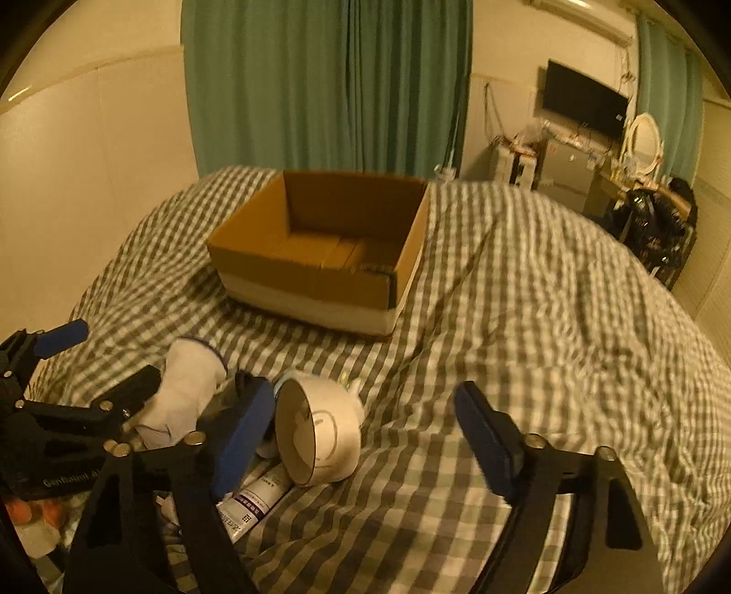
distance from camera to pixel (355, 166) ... 211 cm
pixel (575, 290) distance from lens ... 30 cm
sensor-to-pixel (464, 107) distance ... 160 cm
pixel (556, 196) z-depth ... 143 cm
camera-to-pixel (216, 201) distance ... 42 cm
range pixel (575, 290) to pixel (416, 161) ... 206 cm
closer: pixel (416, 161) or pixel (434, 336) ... pixel (434, 336)
